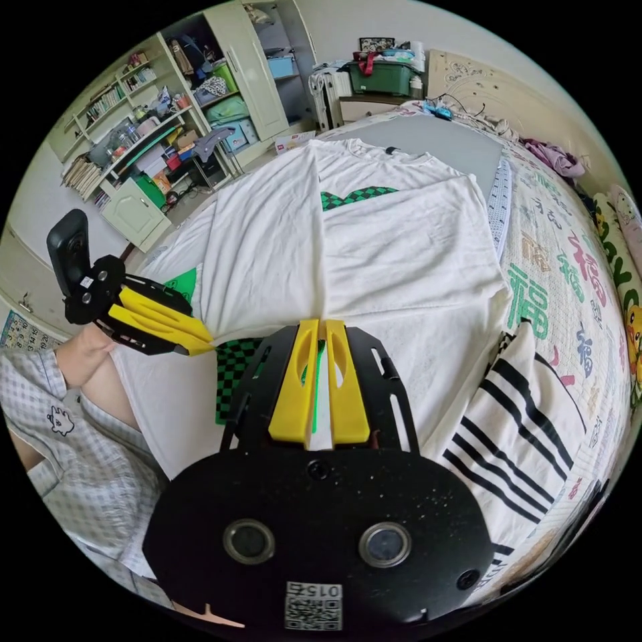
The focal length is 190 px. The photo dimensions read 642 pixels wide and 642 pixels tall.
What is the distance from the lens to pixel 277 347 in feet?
0.313

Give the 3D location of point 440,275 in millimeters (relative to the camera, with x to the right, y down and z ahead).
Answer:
(145, -61, 198)

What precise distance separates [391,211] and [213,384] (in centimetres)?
33.0

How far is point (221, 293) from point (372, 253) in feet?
0.638

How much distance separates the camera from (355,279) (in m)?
0.212

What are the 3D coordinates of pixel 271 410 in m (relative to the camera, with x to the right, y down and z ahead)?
(-0.019, 0.033, 0.066)

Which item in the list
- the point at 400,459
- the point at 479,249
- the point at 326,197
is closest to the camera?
the point at 400,459

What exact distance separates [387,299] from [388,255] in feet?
0.208

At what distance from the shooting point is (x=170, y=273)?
259 millimetres

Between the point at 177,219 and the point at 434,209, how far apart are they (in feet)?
7.561

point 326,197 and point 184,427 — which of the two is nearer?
point 184,427

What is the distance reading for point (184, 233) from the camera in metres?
0.303

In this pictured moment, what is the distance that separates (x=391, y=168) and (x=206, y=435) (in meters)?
0.555

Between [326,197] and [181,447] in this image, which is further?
[326,197]

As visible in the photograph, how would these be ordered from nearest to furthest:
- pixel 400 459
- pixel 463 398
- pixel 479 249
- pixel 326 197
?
pixel 400 459
pixel 463 398
pixel 479 249
pixel 326 197

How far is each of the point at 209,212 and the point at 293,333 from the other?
1.332 ft

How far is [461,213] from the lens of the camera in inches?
8.84

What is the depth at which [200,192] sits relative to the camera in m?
1.550

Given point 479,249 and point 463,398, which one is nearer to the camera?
point 463,398

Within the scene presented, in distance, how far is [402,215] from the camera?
0.785ft

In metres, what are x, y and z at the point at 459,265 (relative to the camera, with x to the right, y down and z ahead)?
(0.180, -0.078, 0.201)

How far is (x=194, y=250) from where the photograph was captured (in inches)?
10.44

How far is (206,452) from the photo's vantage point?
160 mm
